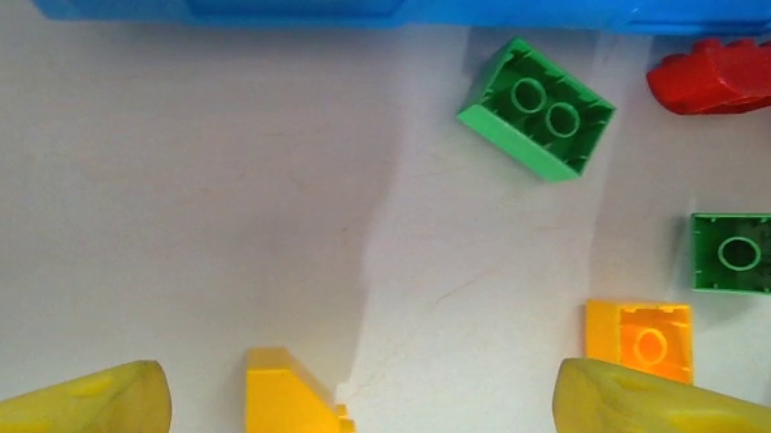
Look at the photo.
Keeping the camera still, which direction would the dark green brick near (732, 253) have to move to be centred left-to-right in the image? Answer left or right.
left
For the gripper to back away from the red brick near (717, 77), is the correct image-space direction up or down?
down
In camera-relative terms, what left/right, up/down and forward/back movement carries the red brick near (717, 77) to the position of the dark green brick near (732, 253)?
right by 1.3 centimetres, down by 6.7 centimetres, forward by 1.0 centimetres
